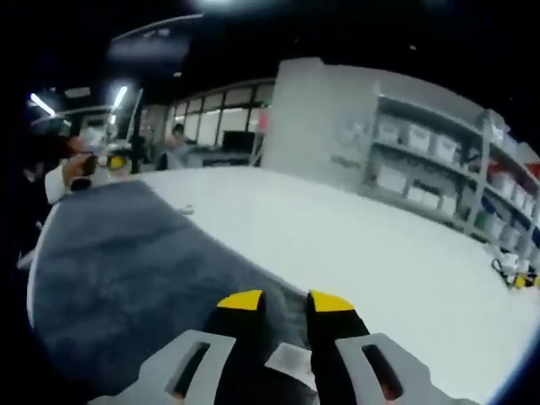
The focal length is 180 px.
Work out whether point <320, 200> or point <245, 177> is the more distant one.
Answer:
I think point <245, 177>.
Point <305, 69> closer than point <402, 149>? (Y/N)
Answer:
N
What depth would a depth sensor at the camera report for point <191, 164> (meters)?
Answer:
Around 2.21 m.
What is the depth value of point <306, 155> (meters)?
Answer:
2.75 m.
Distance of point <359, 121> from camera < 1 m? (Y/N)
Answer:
N
